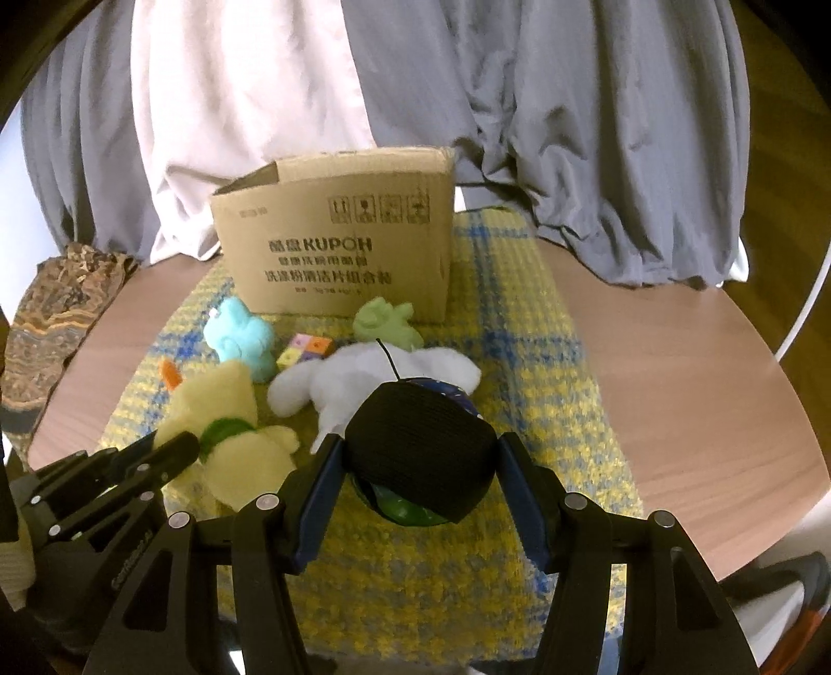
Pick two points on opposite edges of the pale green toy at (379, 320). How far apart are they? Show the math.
Real span ≈ 4.8 cm
Opposite edges: (356, 316), (413, 327)
Span in pixels = sqrt((413 - 356)^2 + (327 - 316)^2) = 58 px
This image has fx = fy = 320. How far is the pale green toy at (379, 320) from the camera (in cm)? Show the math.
Depth = focal length * real span / span in pixels = 320 * 4.8 / 58 = 26.5 cm
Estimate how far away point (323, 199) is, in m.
0.229
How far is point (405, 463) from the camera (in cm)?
9.8
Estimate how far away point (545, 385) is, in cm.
25.5
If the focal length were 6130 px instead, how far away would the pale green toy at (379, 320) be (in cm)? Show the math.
Depth = focal length * real span / span in pixels = 6130 * 4.8 / 58 = 507.3 cm
